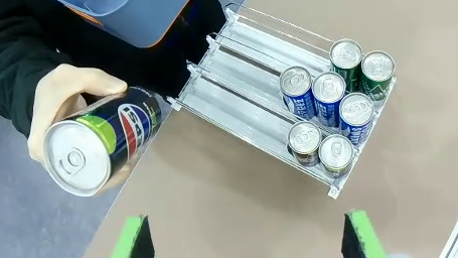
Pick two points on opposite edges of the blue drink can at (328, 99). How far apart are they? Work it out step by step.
Real size ≈ 3.9 cm
Edges: (314, 97), (340, 101)
Size in pixels = √((340 − 314)² + (101 − 97)²) = 26 px
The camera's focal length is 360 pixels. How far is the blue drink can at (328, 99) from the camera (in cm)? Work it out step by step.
Depth = focal length × real size / size in pixels = 360 × 3.9 / 26 = 54.0 cm
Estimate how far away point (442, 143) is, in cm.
59.7
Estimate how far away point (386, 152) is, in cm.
61.8
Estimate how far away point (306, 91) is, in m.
0.543
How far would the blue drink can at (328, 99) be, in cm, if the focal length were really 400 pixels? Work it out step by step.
Depth = focal length × real size / size in pixels = 400 × 3.9 / 26 = 60.0 cm
